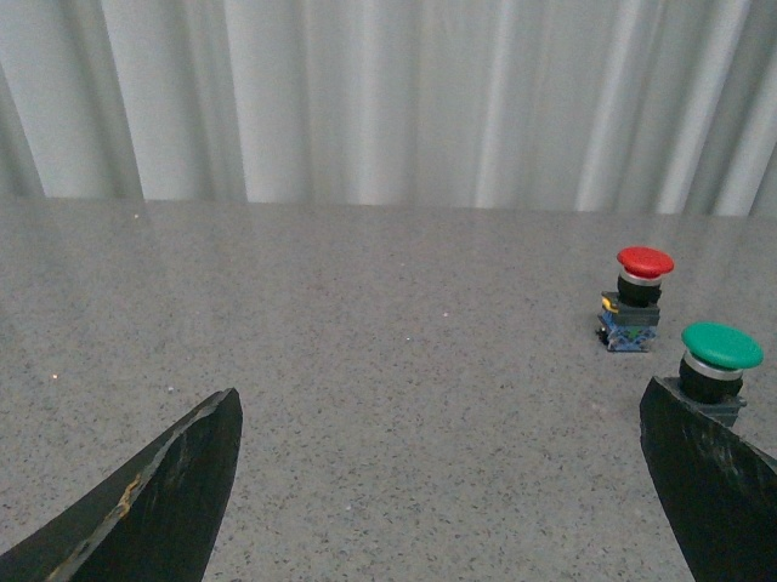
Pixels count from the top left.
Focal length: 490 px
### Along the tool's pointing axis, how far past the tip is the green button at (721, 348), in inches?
5.2 inches

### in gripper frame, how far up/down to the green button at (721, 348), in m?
down: 0.083 metres

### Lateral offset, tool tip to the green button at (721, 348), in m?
right: 0.171 metres

